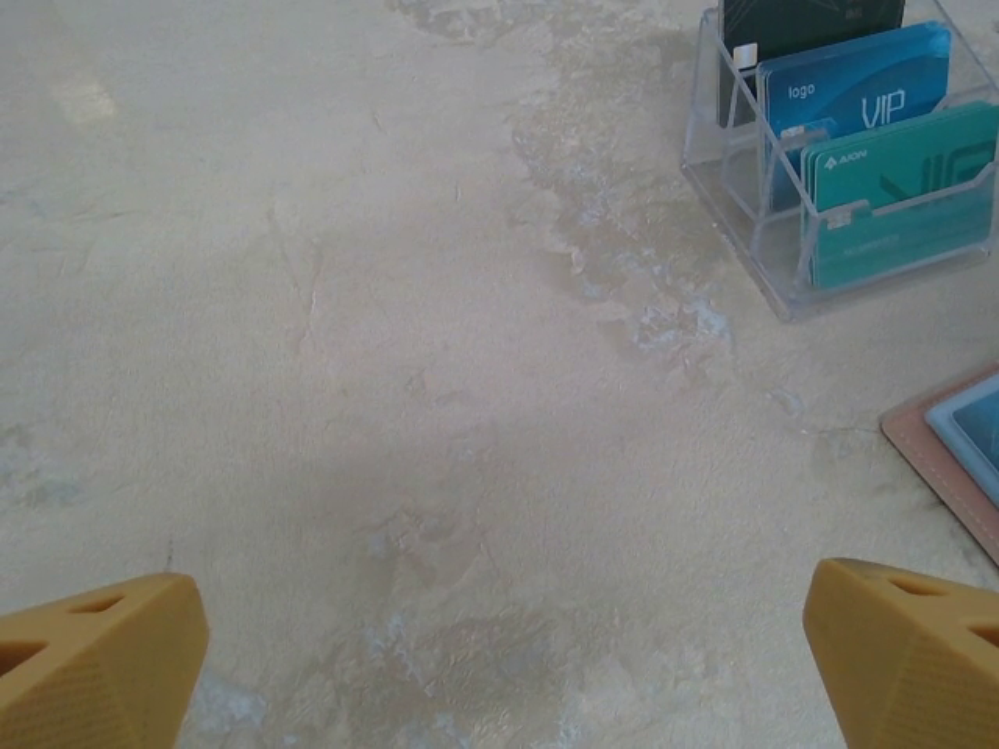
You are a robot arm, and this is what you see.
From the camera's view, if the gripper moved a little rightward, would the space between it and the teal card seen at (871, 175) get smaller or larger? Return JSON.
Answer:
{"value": "smaller"}
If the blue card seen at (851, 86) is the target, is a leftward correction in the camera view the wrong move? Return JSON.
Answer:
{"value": "yes"}
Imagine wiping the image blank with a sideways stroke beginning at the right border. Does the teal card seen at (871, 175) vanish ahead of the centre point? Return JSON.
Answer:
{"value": "yes"}
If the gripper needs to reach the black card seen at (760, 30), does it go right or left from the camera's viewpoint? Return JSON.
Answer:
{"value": "right"}
